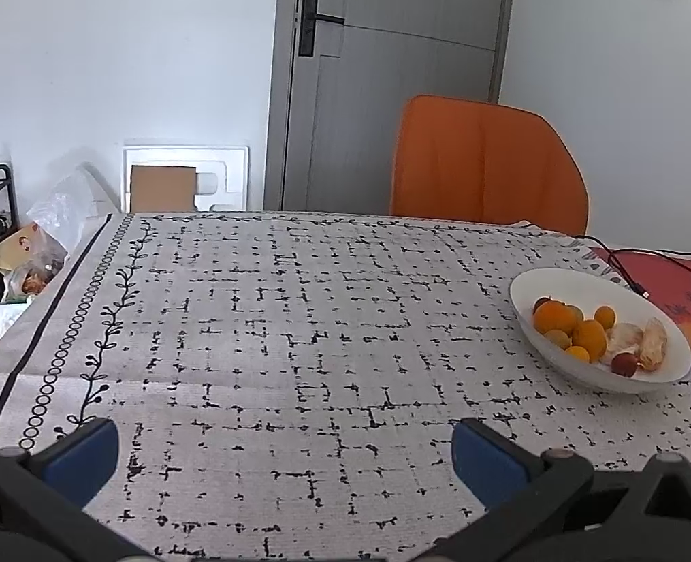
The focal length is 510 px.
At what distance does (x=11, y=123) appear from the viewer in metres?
1.534

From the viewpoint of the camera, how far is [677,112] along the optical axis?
1005 millimetres

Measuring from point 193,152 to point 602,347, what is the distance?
5.294 ft

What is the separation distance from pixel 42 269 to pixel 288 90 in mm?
1081

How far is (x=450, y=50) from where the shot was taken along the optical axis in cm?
175.8

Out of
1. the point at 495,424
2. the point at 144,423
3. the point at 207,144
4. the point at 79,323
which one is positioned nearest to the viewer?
the point at 144,423

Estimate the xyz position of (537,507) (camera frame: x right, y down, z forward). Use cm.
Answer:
(3.3, 3.7, 7.4)

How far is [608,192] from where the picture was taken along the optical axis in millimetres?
1303

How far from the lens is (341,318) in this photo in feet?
1.464

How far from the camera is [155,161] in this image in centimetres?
171.5

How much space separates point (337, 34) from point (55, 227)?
1.190 meters

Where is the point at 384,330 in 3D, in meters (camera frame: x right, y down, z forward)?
(0.034, 0.043, 0.445)

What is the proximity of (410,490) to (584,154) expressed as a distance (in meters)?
1.408

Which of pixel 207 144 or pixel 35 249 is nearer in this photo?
pixel 35 249

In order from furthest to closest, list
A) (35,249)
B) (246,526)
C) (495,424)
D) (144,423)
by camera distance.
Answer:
(35,249) → (495,424) → (144,423) → (246,526)

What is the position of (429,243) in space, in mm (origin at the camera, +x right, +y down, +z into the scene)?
(107, -47, 635)

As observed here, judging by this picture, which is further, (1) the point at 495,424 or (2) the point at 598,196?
(2) the point at 598,196

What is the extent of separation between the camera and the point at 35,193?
1675 mm

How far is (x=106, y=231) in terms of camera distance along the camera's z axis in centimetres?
56.3

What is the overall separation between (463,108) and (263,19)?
976mm

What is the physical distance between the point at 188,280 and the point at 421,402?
0.257 m

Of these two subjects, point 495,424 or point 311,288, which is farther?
point 311,288

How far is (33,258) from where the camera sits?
1.503 metres
